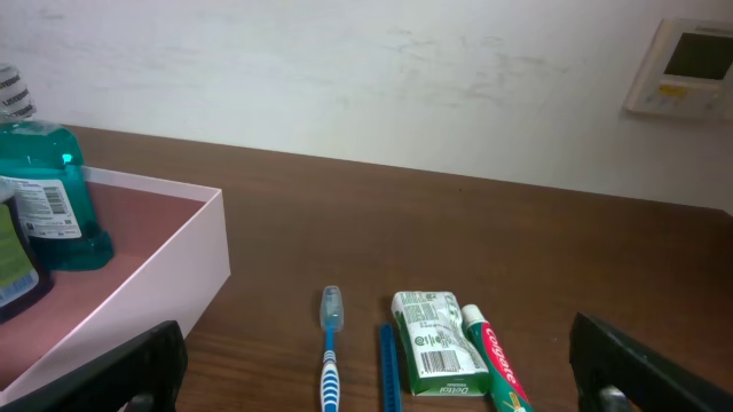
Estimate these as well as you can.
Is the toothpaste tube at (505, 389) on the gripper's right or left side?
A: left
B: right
B
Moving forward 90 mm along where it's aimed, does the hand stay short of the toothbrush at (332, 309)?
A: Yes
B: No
A
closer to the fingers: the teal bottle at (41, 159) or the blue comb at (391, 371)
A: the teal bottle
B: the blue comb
B
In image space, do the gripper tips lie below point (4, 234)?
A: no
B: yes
B
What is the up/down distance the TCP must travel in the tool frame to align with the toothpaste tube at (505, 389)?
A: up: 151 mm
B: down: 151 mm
B
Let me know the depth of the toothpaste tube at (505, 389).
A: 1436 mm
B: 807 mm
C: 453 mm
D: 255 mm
D
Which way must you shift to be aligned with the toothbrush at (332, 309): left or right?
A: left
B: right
A
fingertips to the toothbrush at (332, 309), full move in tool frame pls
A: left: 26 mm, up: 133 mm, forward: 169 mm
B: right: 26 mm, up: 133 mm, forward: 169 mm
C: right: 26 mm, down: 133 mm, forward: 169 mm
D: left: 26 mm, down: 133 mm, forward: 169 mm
D
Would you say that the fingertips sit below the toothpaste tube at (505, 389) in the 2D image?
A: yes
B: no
B
